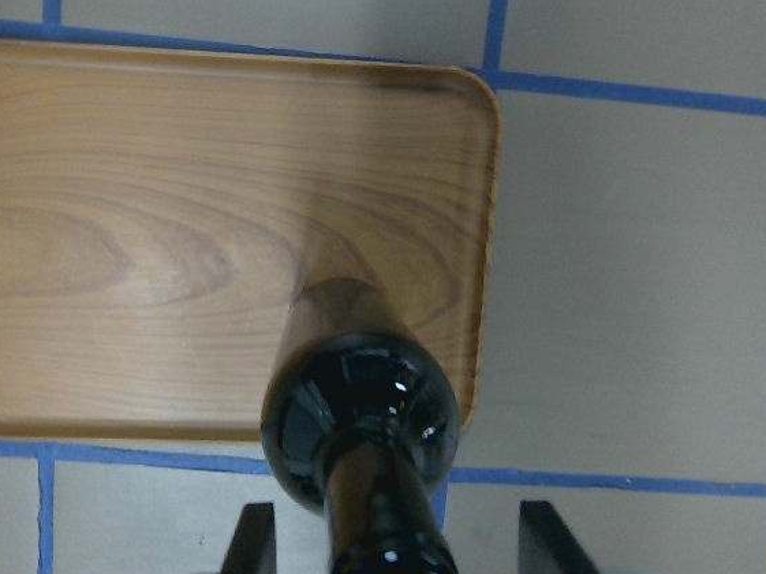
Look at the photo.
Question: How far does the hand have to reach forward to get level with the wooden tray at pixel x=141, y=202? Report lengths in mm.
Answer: 210

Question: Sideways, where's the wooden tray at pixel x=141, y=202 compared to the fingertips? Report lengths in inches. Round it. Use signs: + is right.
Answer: -5

